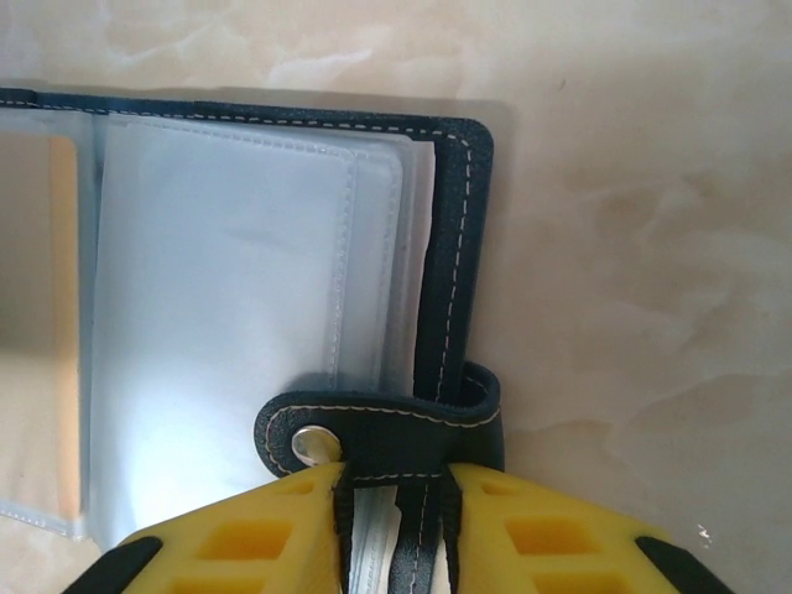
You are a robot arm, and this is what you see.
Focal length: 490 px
How much approach distance remains between the fingertips and the tan card (cm)?
Answer: 2.7 cm
the depth at the snap button (cm)?
Answer: 8.9 cm
Is the snap button right of the gripper or left of it?
Answer: left
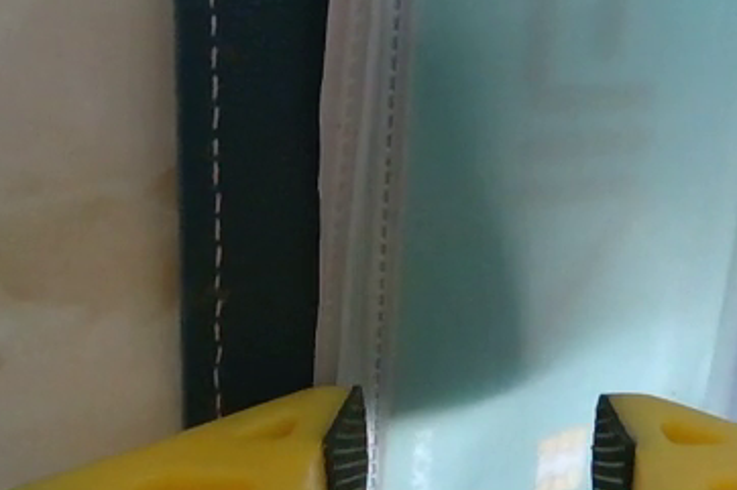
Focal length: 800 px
How much approach distance remains between the fingertips and the teal card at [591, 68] (cm)?
Answer: 1.9 cm
Is the teal card right of the gripper or left of it?
Answer: right
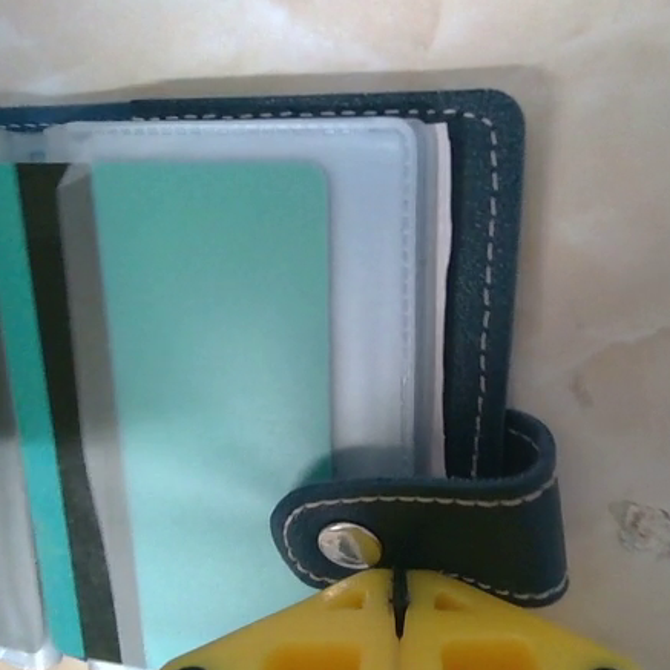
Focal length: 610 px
How much approach distance remains between the fingertips and the teal card at [212, 249] (cm)?
Answer: 1.7 cm
Is the card holder at [482, 522] right of the gripper or left of it?
Answer: right
